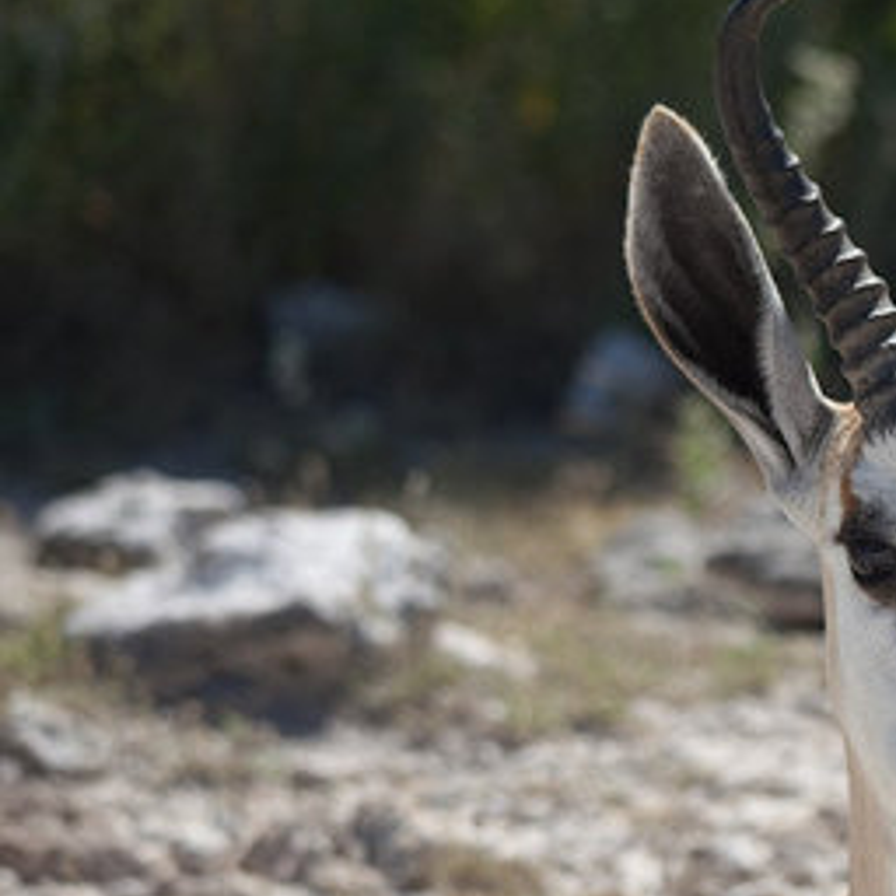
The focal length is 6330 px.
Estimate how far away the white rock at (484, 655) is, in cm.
1742.2
